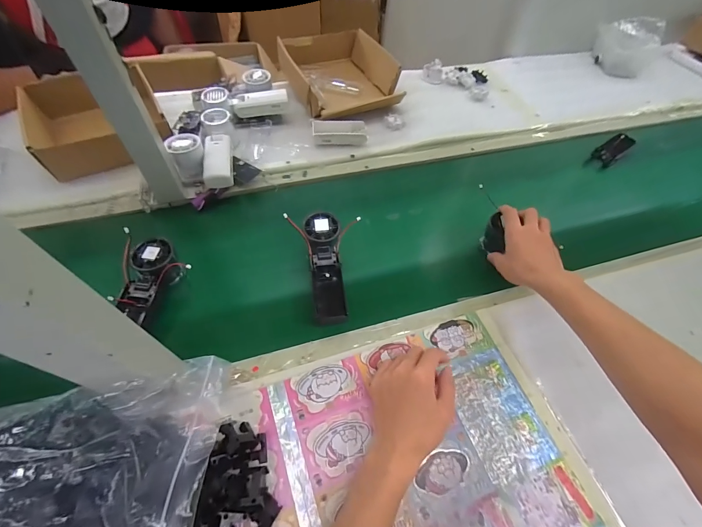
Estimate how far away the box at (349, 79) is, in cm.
72.4
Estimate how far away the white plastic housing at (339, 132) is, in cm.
64.4
